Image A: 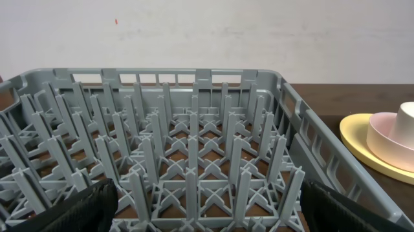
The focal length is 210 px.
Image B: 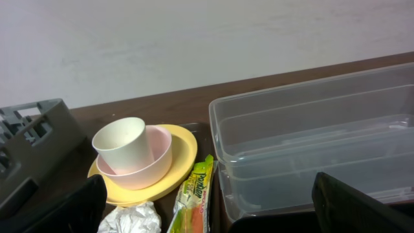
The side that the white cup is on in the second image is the left.
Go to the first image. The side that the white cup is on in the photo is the right.
